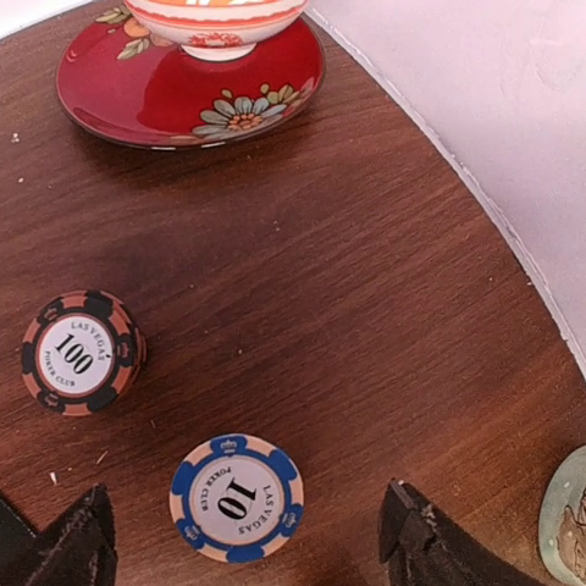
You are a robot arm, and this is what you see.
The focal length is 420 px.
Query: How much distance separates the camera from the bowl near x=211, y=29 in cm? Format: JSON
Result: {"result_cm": 17.2}
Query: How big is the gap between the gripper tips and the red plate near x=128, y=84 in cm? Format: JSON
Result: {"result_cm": 22.3}
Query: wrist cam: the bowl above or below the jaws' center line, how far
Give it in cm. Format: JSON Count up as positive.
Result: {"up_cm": 13.3}
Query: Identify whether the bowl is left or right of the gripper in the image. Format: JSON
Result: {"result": "left"}
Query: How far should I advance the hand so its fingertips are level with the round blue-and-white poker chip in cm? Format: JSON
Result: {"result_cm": 1.7}
